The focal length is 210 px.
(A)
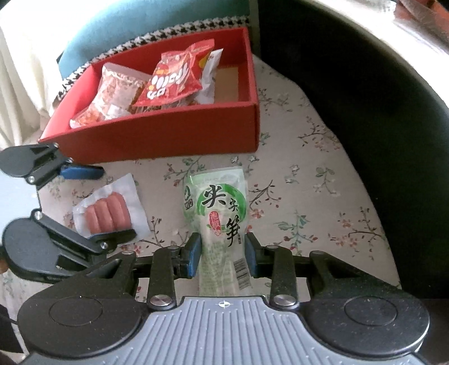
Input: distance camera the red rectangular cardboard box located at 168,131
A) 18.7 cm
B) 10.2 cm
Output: A
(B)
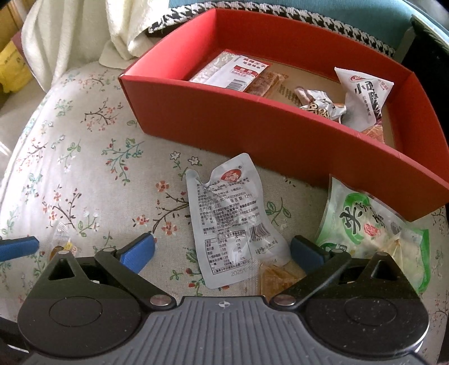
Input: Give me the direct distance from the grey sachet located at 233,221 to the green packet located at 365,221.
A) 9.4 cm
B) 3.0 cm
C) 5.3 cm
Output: A
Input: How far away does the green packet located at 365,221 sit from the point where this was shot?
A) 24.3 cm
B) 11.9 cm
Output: B
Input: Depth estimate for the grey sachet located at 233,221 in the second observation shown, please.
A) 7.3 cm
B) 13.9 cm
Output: B
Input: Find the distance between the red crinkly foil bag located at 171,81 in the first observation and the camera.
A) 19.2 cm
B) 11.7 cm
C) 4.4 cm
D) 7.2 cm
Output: A
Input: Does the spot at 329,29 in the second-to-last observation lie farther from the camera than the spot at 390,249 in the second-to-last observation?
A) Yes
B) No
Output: B
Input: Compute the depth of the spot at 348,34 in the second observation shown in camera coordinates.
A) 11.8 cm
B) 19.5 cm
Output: B
